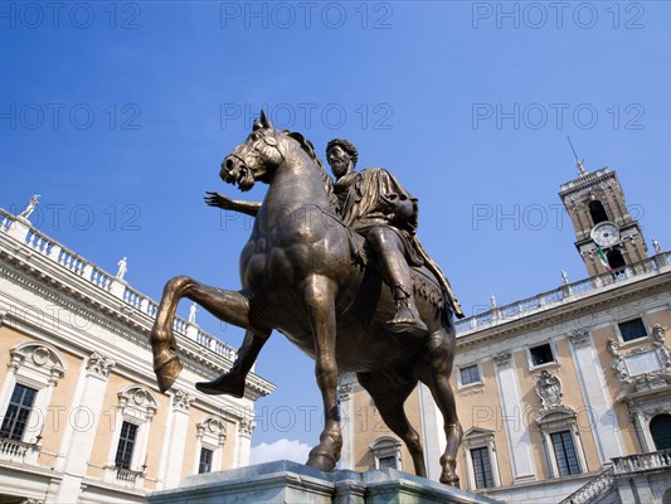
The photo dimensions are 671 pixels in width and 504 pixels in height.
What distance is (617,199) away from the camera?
1670 inches

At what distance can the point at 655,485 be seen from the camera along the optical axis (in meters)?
19.2

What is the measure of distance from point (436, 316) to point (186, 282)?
6.56ft

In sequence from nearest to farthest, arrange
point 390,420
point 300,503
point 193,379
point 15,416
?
1. point 300,503
2. point 390,420
3. point 15,416
4. point 193,379

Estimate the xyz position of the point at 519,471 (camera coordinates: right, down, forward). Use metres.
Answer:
(9.40, 11.23, 24.78)

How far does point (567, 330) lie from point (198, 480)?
92.2 ft

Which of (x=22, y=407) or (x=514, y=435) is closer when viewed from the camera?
(x=22, y=407)

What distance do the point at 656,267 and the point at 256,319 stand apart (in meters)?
28.8

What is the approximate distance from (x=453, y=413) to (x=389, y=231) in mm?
1651

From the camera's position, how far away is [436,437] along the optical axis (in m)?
27.8

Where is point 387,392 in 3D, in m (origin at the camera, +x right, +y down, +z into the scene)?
(0.44, 1.20, 4.18)

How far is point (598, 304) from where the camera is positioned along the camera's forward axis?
26.3m

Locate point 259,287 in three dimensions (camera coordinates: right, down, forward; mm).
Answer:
(-516, 245, 3349)

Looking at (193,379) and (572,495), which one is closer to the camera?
(572,495)

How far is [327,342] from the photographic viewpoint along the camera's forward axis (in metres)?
3.07

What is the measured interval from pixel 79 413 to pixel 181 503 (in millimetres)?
19682

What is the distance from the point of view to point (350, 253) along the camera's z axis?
11.3 ft

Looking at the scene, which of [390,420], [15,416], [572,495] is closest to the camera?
[390,420]

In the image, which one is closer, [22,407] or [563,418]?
[22,407]

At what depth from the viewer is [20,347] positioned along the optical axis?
17931 millimetres

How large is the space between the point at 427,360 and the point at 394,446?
26878 mm

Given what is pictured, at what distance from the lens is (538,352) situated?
91.0ft

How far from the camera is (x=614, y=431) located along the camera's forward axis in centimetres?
2332
